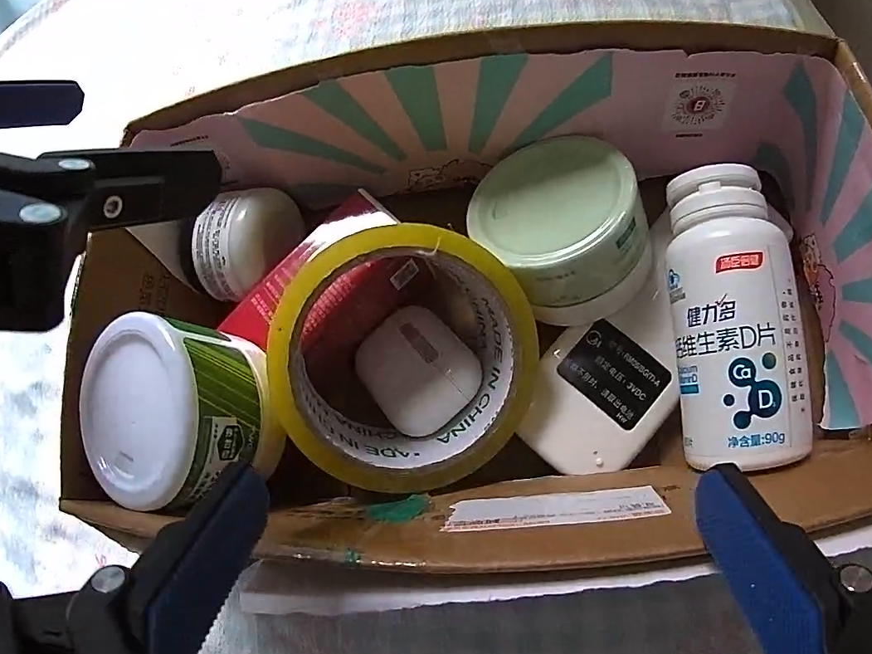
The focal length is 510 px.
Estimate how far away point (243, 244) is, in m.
0.197
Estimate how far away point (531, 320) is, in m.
0.169
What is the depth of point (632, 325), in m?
0.187
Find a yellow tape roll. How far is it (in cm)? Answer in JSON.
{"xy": [395, 355], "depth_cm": 19.8}
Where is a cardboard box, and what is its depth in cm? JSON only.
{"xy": [561, 525], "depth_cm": 12.3}
